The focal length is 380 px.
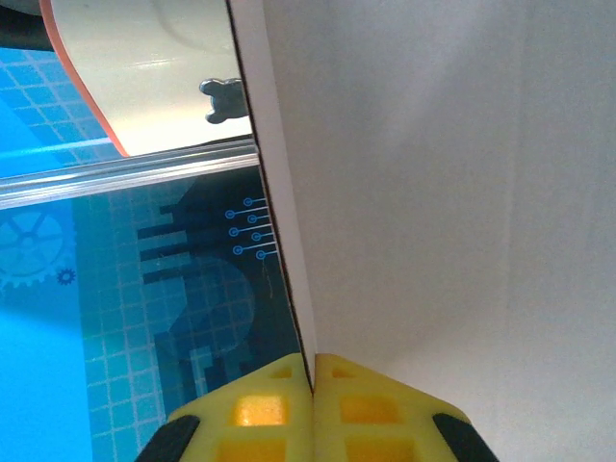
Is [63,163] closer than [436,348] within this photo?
No

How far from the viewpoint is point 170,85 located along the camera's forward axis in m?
0.220

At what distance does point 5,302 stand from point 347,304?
2.438 feet

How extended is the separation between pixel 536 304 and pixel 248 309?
23.64 inches

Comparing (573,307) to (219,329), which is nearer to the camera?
(573,307)

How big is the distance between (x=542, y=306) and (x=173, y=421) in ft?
0.303

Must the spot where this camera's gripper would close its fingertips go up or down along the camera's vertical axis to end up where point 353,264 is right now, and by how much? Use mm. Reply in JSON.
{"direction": "up", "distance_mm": 28}

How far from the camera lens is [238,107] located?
25.6 cm

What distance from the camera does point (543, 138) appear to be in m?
0.082

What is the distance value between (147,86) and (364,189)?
0.617 ft

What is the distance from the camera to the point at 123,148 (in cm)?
26.7

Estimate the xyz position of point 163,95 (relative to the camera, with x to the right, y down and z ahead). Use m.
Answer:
(-0.088, -0.084, 0.226)

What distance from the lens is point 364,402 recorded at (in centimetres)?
7.2

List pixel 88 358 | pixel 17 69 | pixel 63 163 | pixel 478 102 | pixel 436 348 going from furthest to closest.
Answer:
1. pixel 63 163
2. pixel 88 358
3. pixel 17 69
4. pixel 436 348
5. pixel 478 102

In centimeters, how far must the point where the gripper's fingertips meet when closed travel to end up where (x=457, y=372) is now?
4.0

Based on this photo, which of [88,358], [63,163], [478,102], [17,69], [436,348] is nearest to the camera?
[478,102]

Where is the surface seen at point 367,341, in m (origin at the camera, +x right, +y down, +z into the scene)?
(0.014, 0.026, 0.093)

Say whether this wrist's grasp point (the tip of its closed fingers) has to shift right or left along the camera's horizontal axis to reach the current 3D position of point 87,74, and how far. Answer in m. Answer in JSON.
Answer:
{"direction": "left", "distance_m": 0.118}

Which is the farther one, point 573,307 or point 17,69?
point 17,69

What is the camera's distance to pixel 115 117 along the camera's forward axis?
0.231 meters

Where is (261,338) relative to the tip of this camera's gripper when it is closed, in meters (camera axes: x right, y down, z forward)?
(-0.084, 0.144, 0.557)

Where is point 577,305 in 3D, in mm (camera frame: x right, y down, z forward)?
(72, 19, 101)

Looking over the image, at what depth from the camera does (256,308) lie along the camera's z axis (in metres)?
0.666

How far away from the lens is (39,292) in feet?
2.067

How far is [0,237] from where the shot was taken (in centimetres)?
65.1

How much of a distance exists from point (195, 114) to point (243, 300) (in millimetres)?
462

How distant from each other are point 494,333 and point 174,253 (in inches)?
25.64
